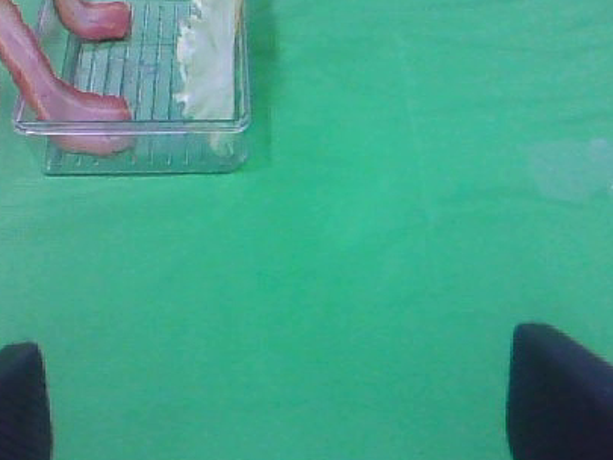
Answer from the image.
pixel [121, 91] or pixel [327, 353] nearer camera: pixel [327, 353]
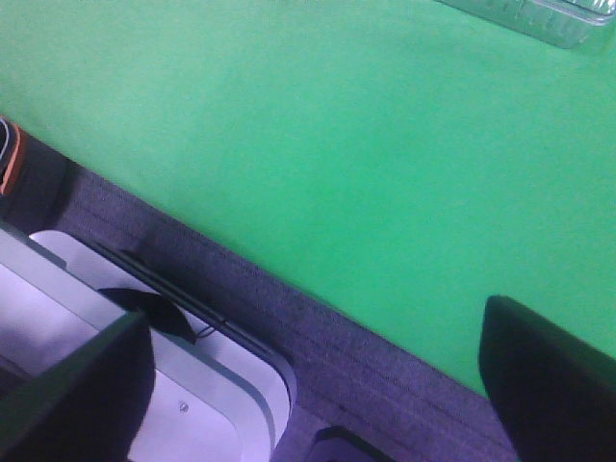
pixel [348, 374] or pixel [535, 82] nearer camera: pixel [535, 82]
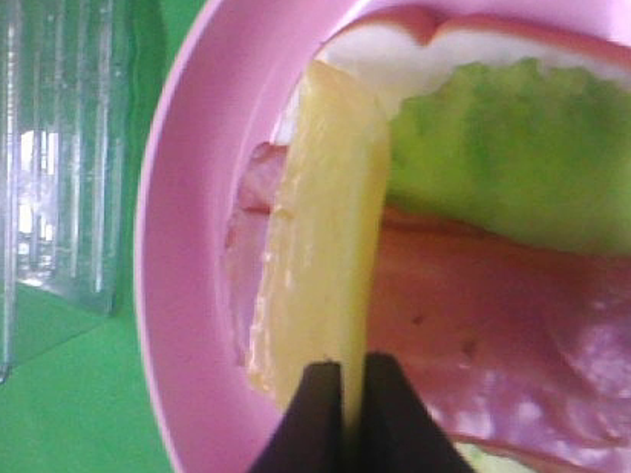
pixel [602, 103] or pixel [196, 161] nearer camera: pixel [602, 103]
